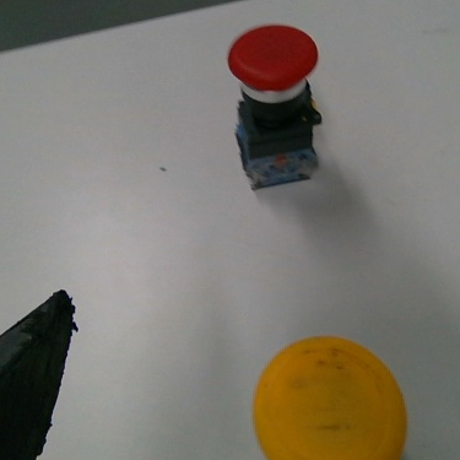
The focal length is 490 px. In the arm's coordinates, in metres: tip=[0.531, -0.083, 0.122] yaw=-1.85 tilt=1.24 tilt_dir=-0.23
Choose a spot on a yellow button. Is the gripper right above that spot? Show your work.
Yellow button: at (330, 406)
Where the gripper would land: (276, 367)
Offset right in the image ≈ 0.012 m
Offset up in the image ≈ -0.010 m
Image right, in the arm's axes = (cos(yaw), sin(yaw)) = (cos(-1.85), sin(-1.85)) = (-0.276, -0.961)
Image up, in the arm's axes = (-sin(yaw), cos(yaw)) = (0.961, -0.276)
Move = offset right * image right + offset up * image up = 0.012 * (-0.276, -0.961) + (-0.010) * (0.961, -0.276) = (-0.013, -0.009) m
New position = tip + move = (0.531, -0.083) + (-0.013, -0.009) = (0.518, -0.092) m
Length of the move = sqrt((-0.013)^2 + (-0.009)^2) = 0.016 m
Lined up (within 0.02 m)? 0.016 < 0.02, so yes
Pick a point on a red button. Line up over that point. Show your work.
Red button: at (272, 57)
Where the gripper would land: (276, 367)
Offset right in the image ≈ 0.006 m
Offset up in the image ≈ 0.124 m
Image right, in the arm's axes = (cos(yaw), sin(yaw)) = (cos(-1.85), sin(-1.85)) = (-0.276, -0.961)
Image up, in the arm's axes = (-sin(yaw), cos(yaw)) = (0.961, -0.276)
Move = offset right * image right + offset up * image up = 0.006 * (-0.276, -0.961) + 0.124 * (0.961, -0.276) = (0.118, -0.040) m
New position = tip + move = (0.531, -0.083) + (0.118, -0.040) = (0.649, -0.123) m
Length of the move = sqrt(0.118^2 + (-0.040)^2) = 0.125 m
Already lined up (within 0.02 m)? 0.125 >= 0.02, so no
